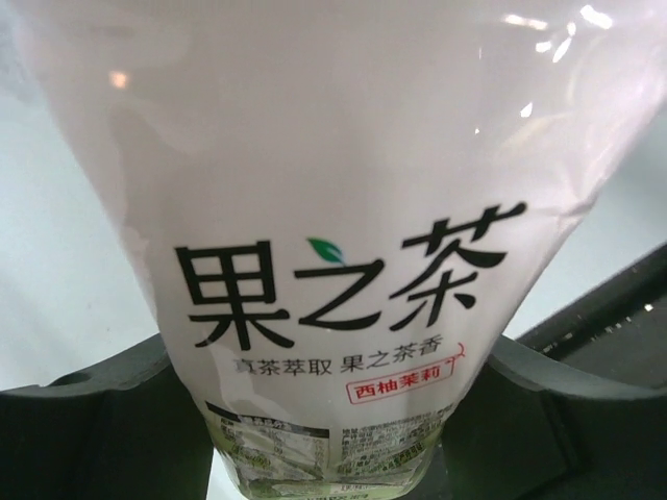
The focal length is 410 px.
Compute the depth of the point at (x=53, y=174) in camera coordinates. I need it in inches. 13.8 in
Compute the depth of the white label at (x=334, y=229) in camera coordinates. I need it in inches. 2.3 in
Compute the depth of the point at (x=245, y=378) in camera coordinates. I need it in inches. 2.9 in
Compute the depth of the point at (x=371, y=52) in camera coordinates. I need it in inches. 1.9 in
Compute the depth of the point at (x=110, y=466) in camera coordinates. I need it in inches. 2.5 in
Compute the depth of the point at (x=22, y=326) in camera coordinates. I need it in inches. 15.0 in
